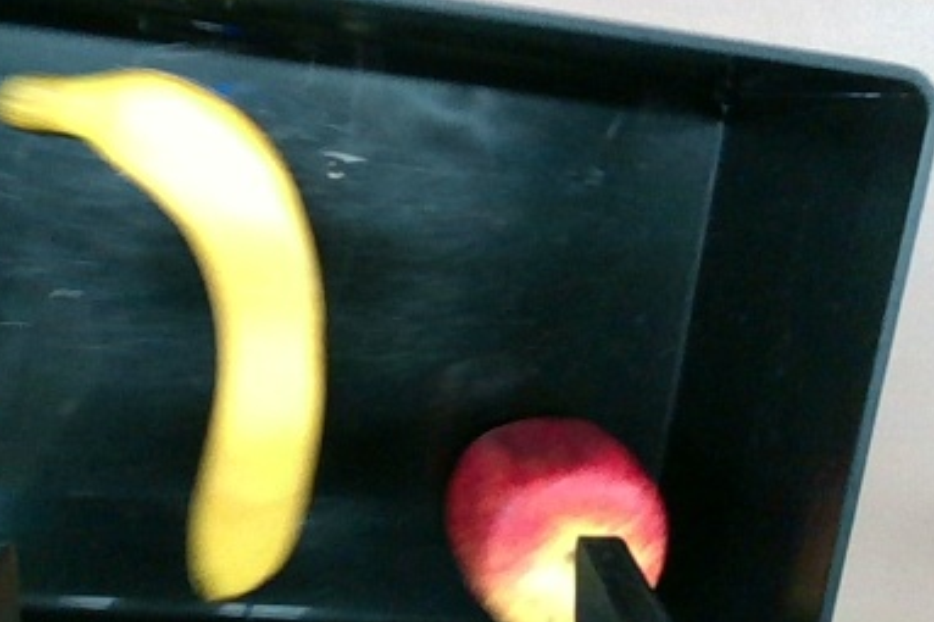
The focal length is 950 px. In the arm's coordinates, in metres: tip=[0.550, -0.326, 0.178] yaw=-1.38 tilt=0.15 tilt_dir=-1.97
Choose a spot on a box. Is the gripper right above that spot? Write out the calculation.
Box: at (303, 1)
Spot straight below the gripper: (273, 323)
Gap right in the picture ≈ 0.010 m
Gap up in the picture ≈ 0.099 m
Picture right, in the arm's axes = (cos(yaw), sin(yaw)) = (cos(-1.38), sin(-1.38)) = (0.190, -0.982)
Picture up, in the arm's axes = (-sin(yaw), cos(yaw)) = (0.982, 0.190)
Move = gap right × picture right + gap up × picture up = 0.010 × (0.190, -0.982) + 0.099 × (0.982, 0.190) = (0.099, 0.009) m
New position = tip + move = (0.550, -0.326) + (0.099, 0.009) = (0.649, -0.317) m
Length of the move = √(0.099² + 0.009²) = 0.099 m
Lined up (within 0.02 m)? 0.099 ≥ 0.02, so no
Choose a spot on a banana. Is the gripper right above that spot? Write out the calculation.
Banana: at (245, 315)
Spot straight below the gripper: (273, 323)
Gap right in the picture ≈ -0.010 m
Gap up in the picture ≈ 0.003 m
Picture right, in the arm's axes = (cos(yaw), sin(yaw)) = (cos(-1.38), sin(-1.38)) = (0.190, -0.982)
Picture up, in the arm's axes = (-sin(yaw), cos(yaw)) = (0.982, 0.190)
Move = gap right × picture right + gap up × picture up = -0.010 × (0.190, -0.982) + 0.003 × (0.982, 0.190) = (0.001, 0.010) m
New position = tip + move = (0.550, -0.326) + (0.001, 0.010) = (0.551, -0.316) m
Length of the move = √(0.001² + 0.010²) = 0.010 m
Lined up (within 0.02 m)? 0.010 < 0.02, so yes
